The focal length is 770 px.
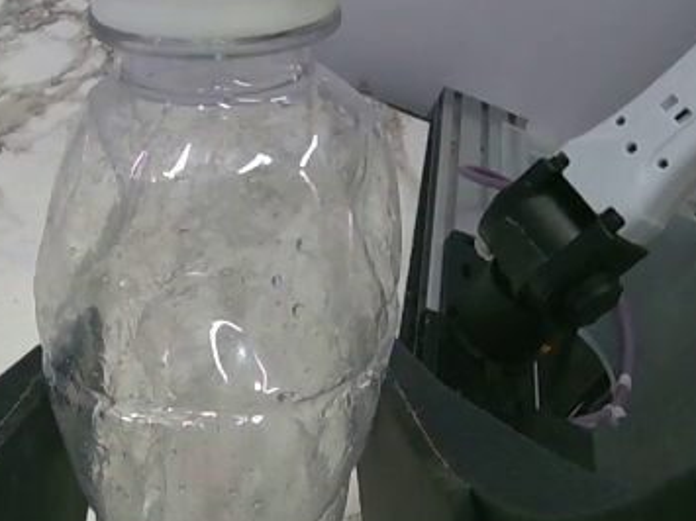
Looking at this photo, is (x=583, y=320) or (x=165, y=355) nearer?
(x=165, y=355)

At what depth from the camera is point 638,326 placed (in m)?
0.650

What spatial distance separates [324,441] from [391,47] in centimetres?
69.2

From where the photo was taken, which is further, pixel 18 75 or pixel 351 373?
pixel 18 75

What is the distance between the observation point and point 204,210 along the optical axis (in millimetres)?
91

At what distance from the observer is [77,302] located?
0.307ft

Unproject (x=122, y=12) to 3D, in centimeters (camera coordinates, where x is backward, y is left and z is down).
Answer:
(-8.5, 2.6, -2.9)

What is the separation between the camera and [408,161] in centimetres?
68.8

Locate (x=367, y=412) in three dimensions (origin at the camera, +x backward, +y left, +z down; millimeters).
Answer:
(-114, -3, 22)

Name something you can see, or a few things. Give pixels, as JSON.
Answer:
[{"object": "clear bottle", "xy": [206, 251]}]

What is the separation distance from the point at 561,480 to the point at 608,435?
514 mm

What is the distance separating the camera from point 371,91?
78.8cm

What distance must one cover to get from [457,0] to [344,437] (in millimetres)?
670

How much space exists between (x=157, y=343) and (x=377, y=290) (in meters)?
0.032

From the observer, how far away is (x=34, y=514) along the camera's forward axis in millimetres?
95

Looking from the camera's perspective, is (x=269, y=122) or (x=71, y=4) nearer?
(x=269, y=122)

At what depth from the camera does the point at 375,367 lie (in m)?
0.113

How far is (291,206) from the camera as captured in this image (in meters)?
0.094
